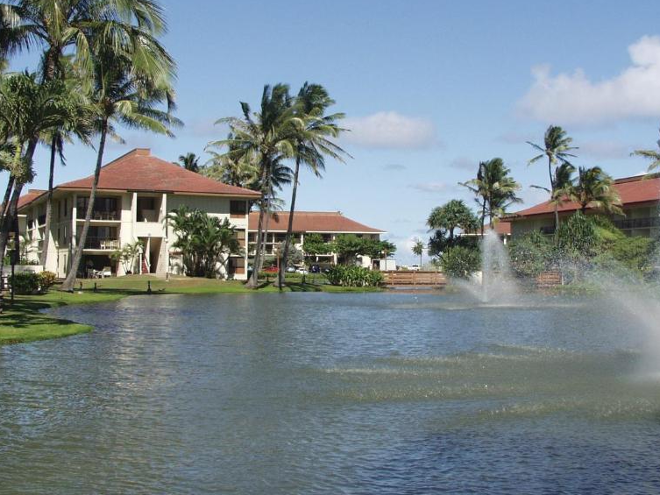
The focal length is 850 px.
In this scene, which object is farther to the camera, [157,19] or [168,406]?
[157,19]

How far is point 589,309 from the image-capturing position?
37.3 metres

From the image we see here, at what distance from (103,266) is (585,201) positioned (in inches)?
1483

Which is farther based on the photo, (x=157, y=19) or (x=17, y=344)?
(x=157, y=19)

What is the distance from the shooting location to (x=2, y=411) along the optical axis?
43.4 ft

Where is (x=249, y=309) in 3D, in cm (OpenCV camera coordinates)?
(-348, 268, 3712)

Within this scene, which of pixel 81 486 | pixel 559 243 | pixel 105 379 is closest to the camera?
pixel 81 486

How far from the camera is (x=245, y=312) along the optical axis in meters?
35.3

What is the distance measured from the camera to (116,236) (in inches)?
2519

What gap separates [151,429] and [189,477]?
7.99ft

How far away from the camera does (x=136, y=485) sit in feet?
31.0

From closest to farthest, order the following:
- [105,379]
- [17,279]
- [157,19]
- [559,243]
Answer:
1. [105,379]
2. [157,19]
3. [17,279]
4. [559,243]

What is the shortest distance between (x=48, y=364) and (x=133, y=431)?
697cm

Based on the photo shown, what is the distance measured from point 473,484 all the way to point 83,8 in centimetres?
2522

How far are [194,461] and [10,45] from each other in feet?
73.5

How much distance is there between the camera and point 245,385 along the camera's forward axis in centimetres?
1558

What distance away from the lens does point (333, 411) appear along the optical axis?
13.2 meters

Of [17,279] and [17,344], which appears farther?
[17,279]

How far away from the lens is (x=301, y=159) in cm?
6079

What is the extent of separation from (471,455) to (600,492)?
1922mm

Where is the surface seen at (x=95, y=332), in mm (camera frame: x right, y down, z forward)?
(-6882, 2485, 25328)

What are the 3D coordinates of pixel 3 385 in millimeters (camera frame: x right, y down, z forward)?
(-5822, 2453, 15506)

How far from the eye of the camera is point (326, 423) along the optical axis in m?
12.4
